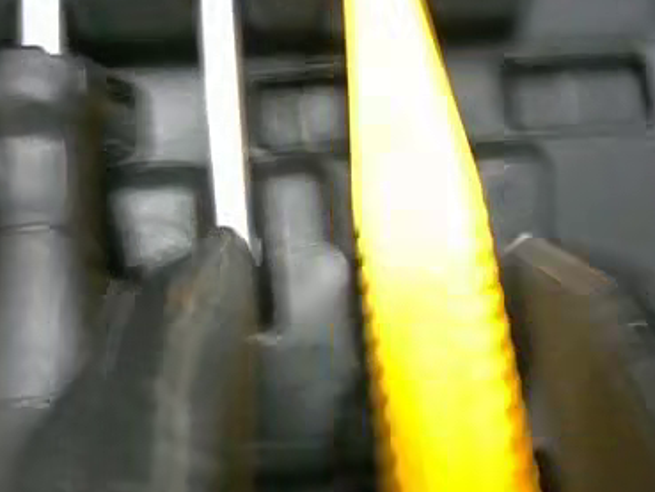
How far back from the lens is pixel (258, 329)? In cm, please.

Maybe 10.0 cm.

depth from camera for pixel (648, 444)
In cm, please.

Approximately 6.1 cm.

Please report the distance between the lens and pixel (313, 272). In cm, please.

Approximately 10.4 cm.

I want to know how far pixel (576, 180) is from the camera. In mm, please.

104 mm or so.

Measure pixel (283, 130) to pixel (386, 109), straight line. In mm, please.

About 20 mm, straight-line.

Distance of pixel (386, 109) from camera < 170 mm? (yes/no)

yes

